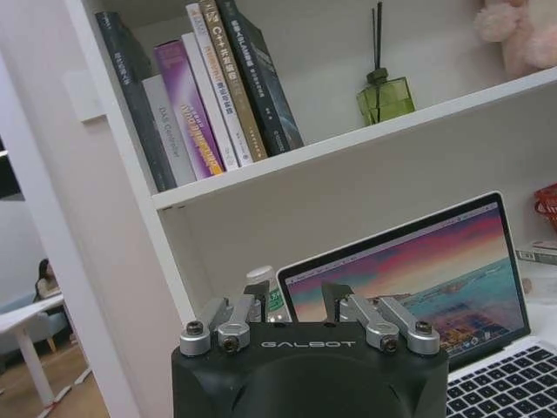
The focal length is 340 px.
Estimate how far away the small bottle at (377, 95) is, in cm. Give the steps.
Physical span ≈ 9.8 cm
Edges: (358, 102), (407, 86)
Span in the image = sqrt((407 - 358)^2 + (102 - 86)^2) = 52 px
Distance from the camera = focal length * physical span / span in the image = 340 * 9.8 / 52 = 64.1 cm
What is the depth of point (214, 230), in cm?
67.0
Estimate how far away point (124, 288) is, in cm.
65.1
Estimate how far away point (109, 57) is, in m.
0.455
